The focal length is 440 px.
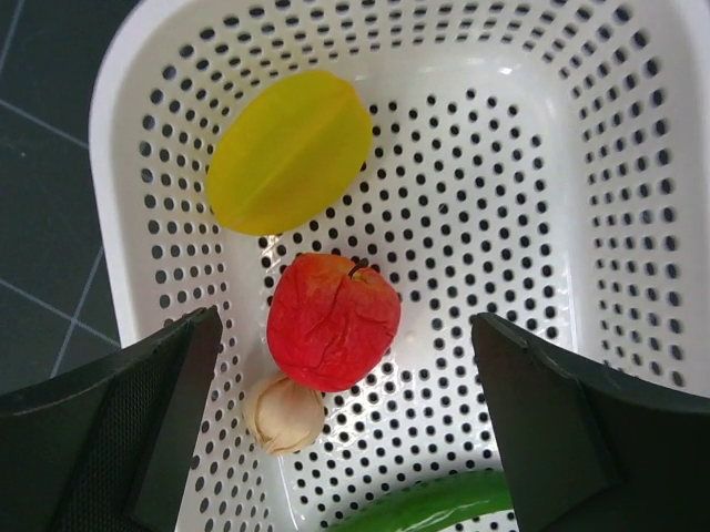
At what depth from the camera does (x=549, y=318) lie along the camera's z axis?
0.243 metres

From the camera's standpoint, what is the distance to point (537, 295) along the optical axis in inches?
9.53

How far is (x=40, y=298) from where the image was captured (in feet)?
0.934

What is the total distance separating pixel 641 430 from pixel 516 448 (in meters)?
0.053

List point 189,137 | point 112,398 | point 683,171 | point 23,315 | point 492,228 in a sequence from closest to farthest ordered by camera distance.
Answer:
point 112,398, point 683,171, point 189,137, point 492,228, point 23,315

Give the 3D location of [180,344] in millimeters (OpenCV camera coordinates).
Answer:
(-47, 20, 116)

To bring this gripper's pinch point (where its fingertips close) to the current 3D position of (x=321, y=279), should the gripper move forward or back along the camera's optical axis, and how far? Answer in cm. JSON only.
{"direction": "forward", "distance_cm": 4.9}

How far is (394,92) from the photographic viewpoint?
0.235 metres

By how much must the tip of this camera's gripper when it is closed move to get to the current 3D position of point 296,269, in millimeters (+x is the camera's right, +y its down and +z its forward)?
(-25, -17, 58)

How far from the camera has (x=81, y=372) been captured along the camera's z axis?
3.54 inches

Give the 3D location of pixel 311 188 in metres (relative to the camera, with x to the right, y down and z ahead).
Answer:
(-0.022, -0.038, 0.211)

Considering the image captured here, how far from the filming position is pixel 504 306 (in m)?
0.245

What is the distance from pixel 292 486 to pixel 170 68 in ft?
0.807

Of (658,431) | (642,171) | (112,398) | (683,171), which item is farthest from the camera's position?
(642,171)

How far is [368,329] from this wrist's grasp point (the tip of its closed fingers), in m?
0.050

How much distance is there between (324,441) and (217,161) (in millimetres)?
176

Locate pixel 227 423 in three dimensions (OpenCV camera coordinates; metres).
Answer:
(-0.072, 0.087, 0.242)

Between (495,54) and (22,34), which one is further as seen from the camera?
(22,34)

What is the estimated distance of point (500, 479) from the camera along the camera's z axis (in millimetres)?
246

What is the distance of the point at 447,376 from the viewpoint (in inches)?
10.01

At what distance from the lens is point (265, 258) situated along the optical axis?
0.848ft

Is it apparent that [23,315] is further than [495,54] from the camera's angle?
Yes

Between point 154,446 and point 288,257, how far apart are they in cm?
16.3

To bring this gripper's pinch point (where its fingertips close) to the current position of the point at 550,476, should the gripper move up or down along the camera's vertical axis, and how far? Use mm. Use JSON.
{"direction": "down", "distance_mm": 27}

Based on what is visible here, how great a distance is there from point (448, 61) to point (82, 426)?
226 millimetres

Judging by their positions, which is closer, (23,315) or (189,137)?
(189,137)

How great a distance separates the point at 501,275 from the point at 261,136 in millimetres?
147
